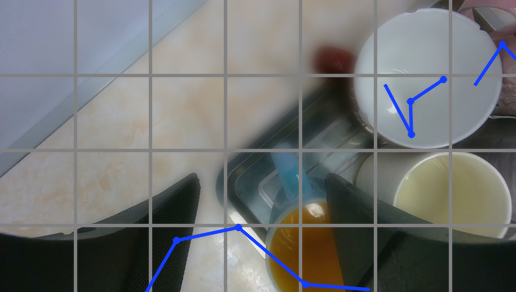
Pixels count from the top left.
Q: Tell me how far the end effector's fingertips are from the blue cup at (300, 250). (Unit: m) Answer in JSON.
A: {"estimate_m": 0.099}
